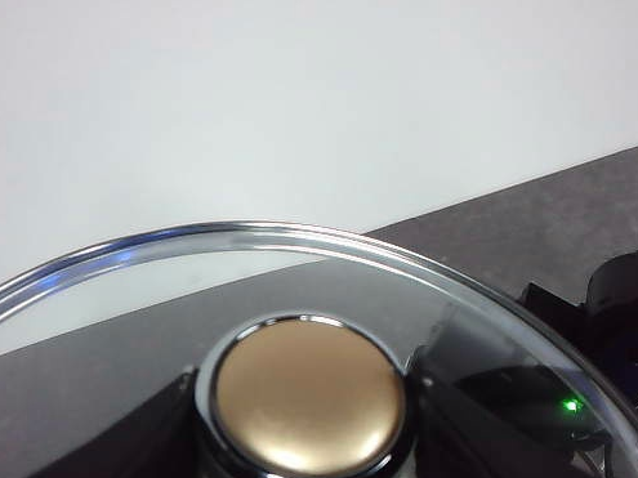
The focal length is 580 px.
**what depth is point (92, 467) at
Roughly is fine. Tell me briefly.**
Around 84 mm.

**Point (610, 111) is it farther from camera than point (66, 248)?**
yes

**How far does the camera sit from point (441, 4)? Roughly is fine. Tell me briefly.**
Roughly 861 mm.

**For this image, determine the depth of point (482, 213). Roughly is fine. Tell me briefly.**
Around 1025 mm.

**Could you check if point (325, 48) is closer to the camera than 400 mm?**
no

